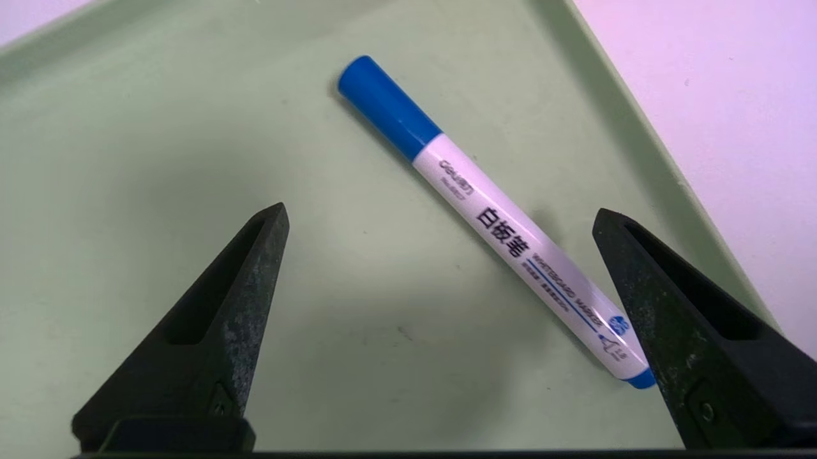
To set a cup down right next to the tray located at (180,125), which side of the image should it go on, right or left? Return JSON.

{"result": "left"}

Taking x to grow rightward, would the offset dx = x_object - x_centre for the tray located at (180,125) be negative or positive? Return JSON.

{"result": "negative"}

